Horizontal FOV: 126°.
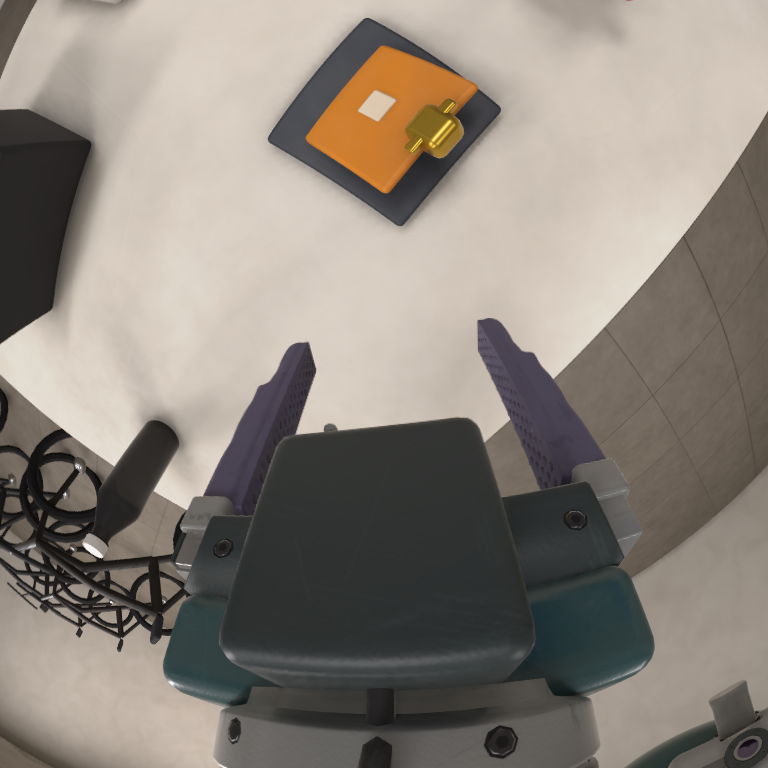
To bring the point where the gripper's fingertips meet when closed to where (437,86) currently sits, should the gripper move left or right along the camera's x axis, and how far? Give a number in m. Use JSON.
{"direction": "right", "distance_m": 0.040}

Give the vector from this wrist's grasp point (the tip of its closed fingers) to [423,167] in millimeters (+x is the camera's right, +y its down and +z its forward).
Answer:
(33, -191, 125)

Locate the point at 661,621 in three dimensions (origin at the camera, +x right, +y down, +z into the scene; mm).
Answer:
(2880, 2465, 2196)

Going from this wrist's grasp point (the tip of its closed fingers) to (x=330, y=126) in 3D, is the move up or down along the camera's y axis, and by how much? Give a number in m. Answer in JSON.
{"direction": "up", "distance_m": 0.222}

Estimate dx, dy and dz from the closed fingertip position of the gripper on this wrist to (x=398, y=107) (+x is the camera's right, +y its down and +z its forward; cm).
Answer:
(0.7, -21.9, 6.7)

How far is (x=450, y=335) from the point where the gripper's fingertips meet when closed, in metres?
0.258

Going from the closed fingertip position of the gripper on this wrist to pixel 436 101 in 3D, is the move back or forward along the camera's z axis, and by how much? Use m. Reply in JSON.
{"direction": "forward", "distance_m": 0.054}

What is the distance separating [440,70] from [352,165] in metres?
0.120

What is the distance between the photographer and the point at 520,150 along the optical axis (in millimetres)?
292

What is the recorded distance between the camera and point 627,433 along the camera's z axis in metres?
1.622

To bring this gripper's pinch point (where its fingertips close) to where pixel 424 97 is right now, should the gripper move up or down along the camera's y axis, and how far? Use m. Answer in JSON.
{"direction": "up", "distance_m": 0.223}

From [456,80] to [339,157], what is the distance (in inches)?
4.95

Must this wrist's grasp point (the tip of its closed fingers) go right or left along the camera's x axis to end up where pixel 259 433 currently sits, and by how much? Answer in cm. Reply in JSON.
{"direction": "left", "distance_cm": 4.5}

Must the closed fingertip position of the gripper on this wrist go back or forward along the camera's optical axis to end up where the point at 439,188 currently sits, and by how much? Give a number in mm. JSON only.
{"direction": "forward", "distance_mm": 153}

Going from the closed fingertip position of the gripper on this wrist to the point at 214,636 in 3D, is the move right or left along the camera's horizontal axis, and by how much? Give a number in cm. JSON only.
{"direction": "left", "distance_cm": 3.3}

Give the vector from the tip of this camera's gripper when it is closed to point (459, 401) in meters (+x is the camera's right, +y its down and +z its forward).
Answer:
(0.097, 0.042, 0.295)

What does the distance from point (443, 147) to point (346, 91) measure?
0.136m

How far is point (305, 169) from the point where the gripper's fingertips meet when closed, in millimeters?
262

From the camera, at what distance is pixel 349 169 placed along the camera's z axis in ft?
0.886

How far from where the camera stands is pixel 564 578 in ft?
0.149
